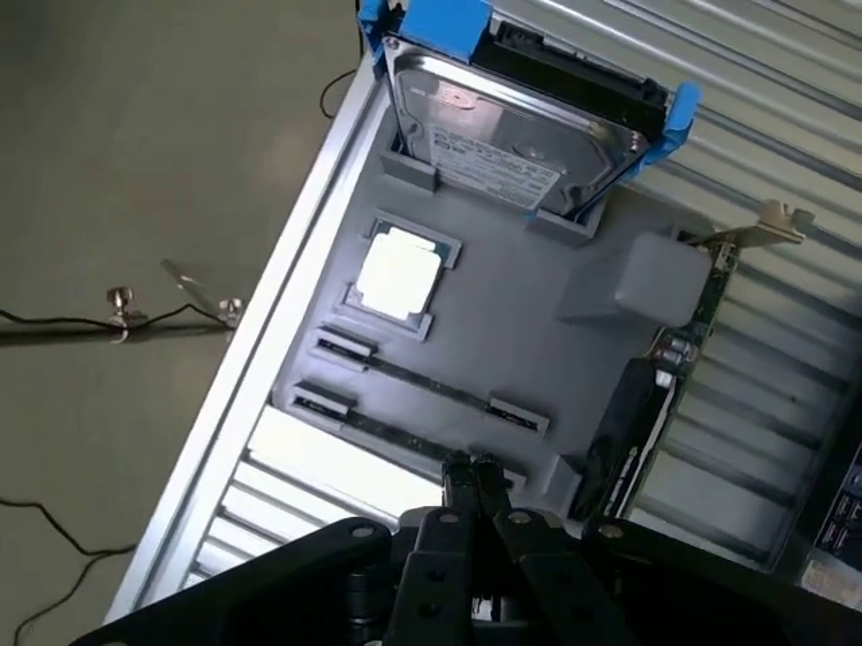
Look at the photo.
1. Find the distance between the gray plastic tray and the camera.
12.7 inches, roughly.
